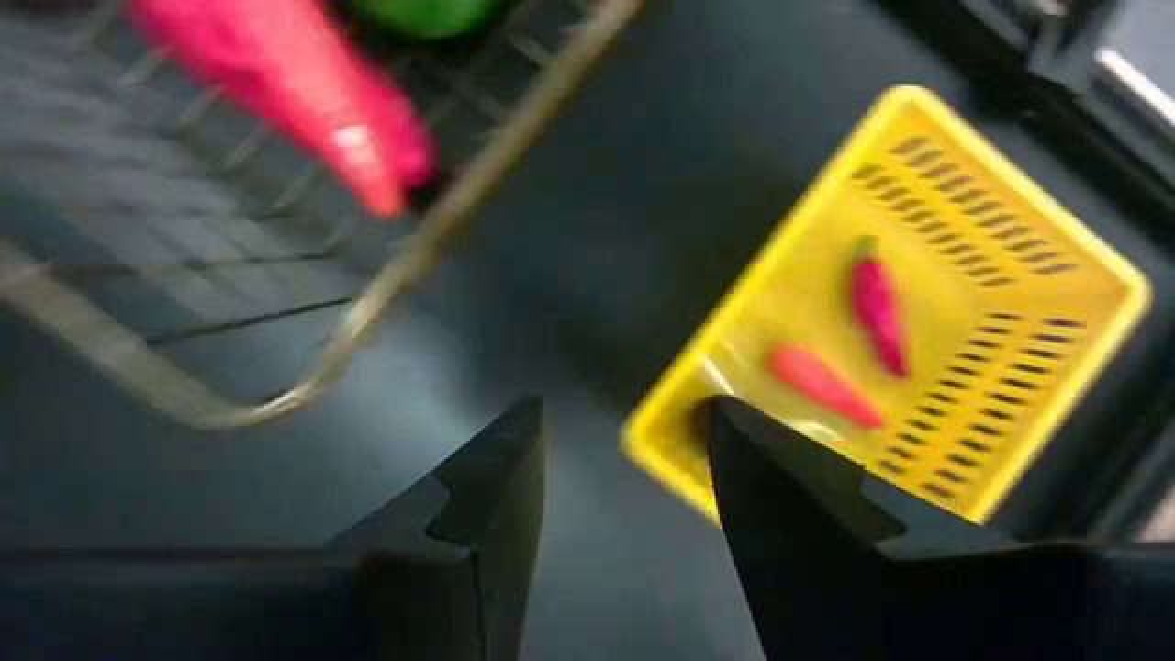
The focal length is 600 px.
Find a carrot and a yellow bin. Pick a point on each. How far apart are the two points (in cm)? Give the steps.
Carrot: pixel (801, 369), depth ≈ 25.0 cm
Yellow bin: pixel (1025, 300), depth ≈ 23.5 cm
Gap across the image ≈ 8.9 cm
Depth gap = 25.0 − 23.5 = 1.5 cm
Total distance = √(gap across the image² + depth gap²) = √(8.9² + 1.5²) = 9.0 cm
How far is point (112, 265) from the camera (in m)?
0.240
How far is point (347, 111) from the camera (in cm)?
19.7
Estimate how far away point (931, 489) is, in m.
0.219
